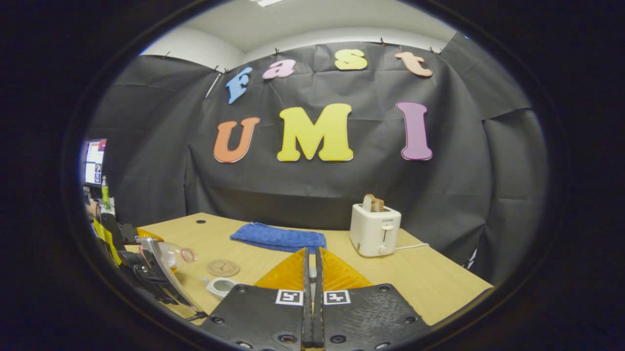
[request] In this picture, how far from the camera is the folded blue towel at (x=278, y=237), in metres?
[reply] Approx. 0.526m.
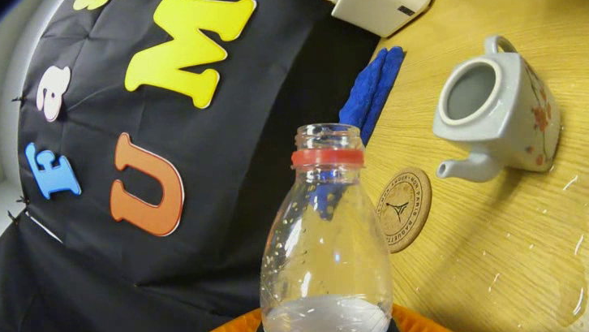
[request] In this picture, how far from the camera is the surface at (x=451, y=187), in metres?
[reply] Approx. 0.180m.
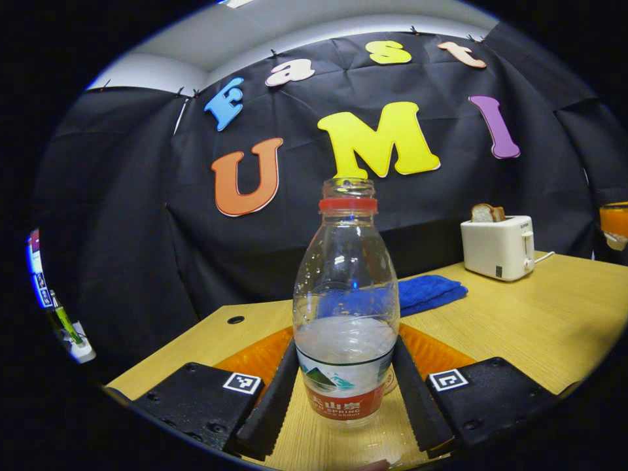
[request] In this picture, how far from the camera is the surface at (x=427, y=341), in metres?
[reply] Approx. 0.094m.
